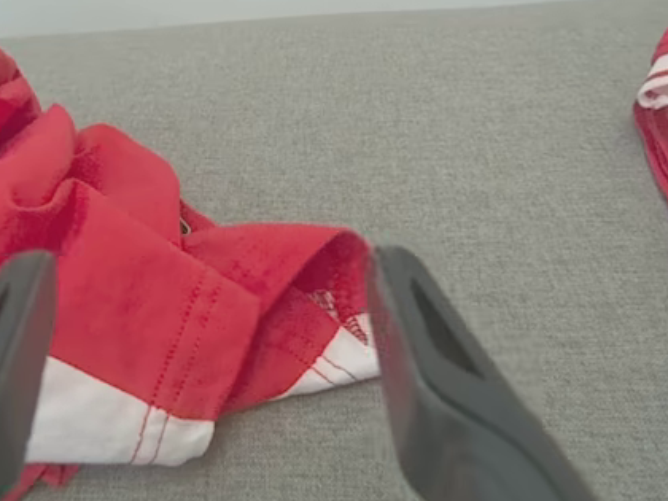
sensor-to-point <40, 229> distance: 201 millimeters
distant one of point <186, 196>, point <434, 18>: Point <434, 18>
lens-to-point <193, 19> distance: 627 millimeters
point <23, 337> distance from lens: 91 millimeters
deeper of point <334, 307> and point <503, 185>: Point <503, 185>
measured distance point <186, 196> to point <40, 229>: 103 millimeters
